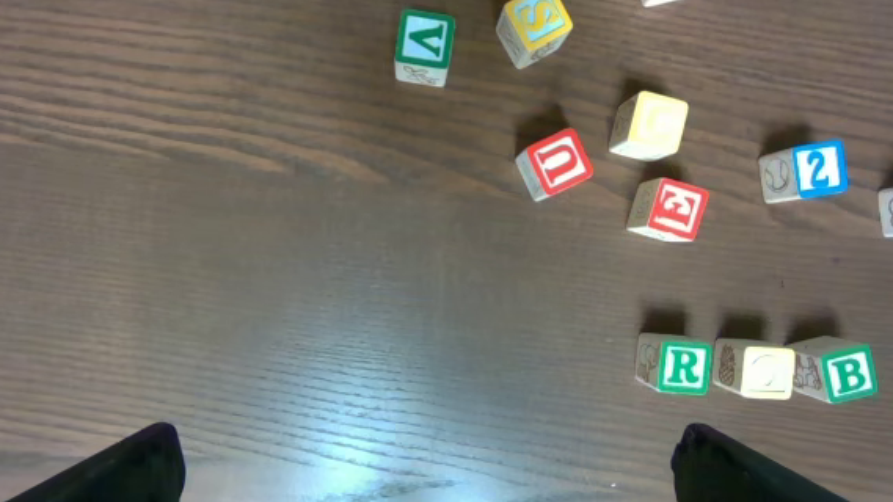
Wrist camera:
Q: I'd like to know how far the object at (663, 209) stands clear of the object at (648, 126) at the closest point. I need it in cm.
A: 1
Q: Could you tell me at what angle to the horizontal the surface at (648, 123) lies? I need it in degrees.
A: 3
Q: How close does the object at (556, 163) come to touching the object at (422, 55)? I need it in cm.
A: 6
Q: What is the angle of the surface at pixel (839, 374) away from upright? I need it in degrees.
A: 88
